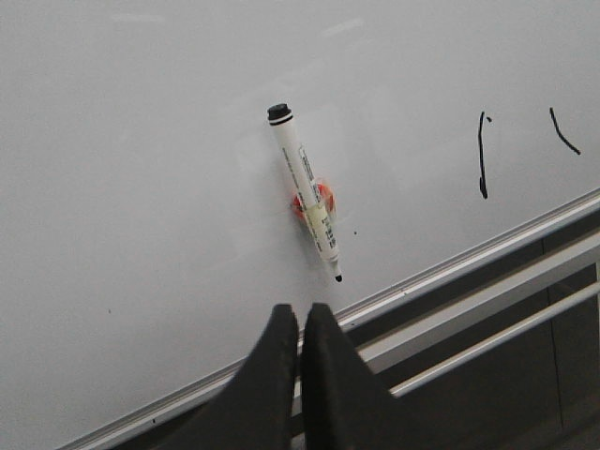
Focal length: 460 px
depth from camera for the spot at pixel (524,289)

40.6 cm

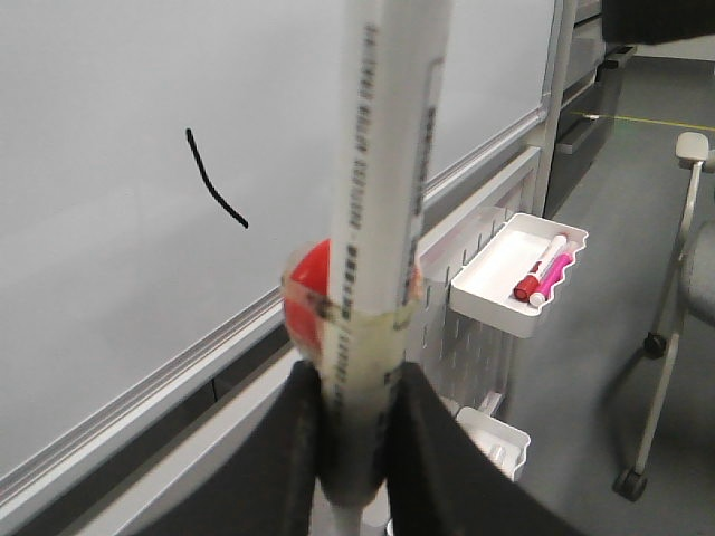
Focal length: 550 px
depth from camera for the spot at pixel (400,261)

8.4 cm

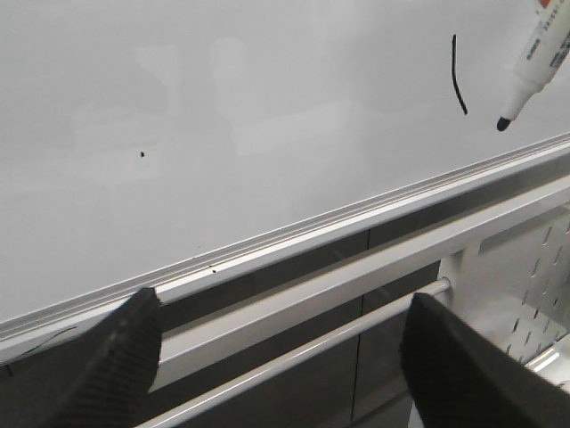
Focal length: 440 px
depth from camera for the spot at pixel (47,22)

14.6 cm

